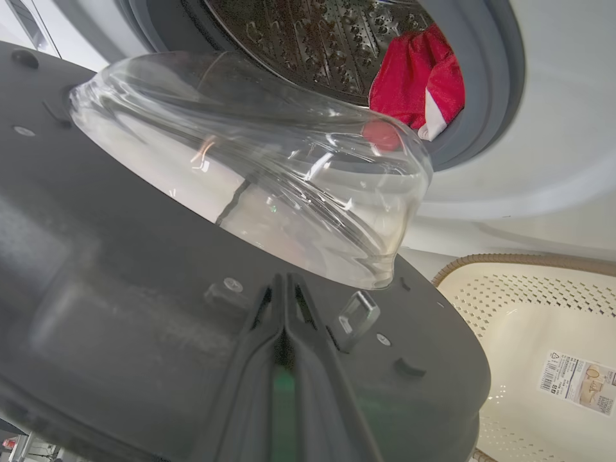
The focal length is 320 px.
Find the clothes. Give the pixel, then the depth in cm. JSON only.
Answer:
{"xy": [415, 77], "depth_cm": 35.5}

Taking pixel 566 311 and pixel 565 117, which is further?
pixel 566 311

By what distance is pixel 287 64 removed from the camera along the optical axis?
1.356 feet

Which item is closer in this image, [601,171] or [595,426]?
[601,171]

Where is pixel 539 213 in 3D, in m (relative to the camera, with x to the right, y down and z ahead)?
(0.210, -0.015, 0.308)

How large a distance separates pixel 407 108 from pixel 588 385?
0.397m

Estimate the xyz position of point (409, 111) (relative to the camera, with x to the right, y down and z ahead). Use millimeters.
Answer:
(112, -132, 363)

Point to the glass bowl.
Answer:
(261,161)

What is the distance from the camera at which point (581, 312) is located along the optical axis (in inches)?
17.20

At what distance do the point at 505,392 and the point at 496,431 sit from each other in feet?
0.225

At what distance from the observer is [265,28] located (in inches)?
15.20

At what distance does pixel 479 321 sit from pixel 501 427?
14.1 cm

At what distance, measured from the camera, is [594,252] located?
0.332 m

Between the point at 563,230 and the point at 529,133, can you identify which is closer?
the point at 529,133

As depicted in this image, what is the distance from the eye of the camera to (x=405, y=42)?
367 mm

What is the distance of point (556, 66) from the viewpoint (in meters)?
0.169

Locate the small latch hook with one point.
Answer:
(353, 315)

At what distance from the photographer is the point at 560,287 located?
419mm

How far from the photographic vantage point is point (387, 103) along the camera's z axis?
377 mm

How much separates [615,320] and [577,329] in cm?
4.3
